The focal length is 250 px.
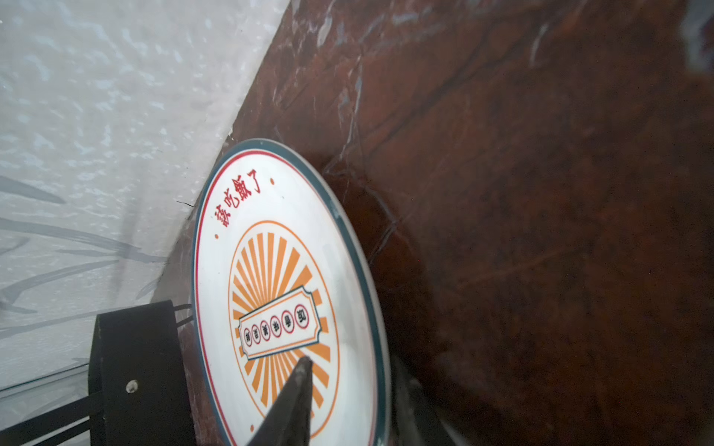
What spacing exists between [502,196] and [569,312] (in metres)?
0.031

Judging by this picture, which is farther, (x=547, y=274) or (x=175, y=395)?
(x=175, y=395)

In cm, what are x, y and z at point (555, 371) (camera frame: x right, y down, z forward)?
(5.3, 3.5, 6.5)

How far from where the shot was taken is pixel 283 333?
5.38 inches

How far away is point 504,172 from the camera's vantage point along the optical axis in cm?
7.1

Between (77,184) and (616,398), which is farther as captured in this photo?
(77,184)

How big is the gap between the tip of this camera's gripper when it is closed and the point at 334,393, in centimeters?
2.6

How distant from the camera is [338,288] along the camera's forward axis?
106mm

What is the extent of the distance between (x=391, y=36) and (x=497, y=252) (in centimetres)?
8.0

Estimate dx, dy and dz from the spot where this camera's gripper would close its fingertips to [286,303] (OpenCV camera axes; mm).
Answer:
(-34, -12, 39)

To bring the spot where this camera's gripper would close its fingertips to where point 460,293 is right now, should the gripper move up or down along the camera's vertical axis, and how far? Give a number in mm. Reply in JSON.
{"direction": "up", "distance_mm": 30}

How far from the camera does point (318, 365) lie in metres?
0.119

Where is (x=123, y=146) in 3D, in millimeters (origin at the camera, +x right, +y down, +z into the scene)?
(-186, -61, 207)

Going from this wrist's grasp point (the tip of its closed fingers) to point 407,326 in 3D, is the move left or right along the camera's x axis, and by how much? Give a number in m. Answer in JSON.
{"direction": "right", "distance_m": 0.021}

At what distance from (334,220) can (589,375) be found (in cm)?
7.8

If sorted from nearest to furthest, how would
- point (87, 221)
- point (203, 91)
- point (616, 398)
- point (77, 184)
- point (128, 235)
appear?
1. point (616, 398)
2. point (203, 91)
3. point (77, 184)
4. point (87, 221)
5. point (128, 235)

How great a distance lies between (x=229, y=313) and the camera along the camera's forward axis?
0.599ft

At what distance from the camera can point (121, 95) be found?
17.6cm

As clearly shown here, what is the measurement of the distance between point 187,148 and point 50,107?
0.269 ft

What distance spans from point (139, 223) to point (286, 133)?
10.42 inches

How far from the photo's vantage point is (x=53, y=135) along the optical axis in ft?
0.593

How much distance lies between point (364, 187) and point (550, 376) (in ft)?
0.259

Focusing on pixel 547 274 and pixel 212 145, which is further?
pixel 212 145

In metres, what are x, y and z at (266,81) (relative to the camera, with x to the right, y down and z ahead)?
(-0.049, -0.080, 0.151)

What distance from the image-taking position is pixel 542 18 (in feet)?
0.210

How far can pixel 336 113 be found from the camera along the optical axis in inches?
4.45

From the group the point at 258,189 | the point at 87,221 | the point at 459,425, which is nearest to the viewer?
the point at 459,425
